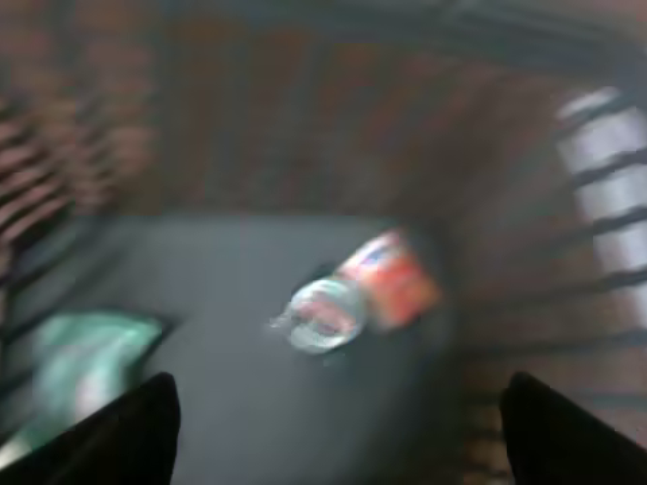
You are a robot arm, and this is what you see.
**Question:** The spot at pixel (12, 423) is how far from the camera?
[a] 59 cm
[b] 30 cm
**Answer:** b

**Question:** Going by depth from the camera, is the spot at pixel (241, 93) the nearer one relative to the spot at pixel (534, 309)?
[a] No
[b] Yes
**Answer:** b

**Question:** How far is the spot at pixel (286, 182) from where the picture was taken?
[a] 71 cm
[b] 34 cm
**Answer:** b

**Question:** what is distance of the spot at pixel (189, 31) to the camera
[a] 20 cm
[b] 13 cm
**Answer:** a

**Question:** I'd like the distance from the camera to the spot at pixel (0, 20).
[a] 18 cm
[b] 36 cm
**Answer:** a

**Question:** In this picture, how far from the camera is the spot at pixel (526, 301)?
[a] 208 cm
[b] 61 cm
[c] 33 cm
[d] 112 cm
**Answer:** c

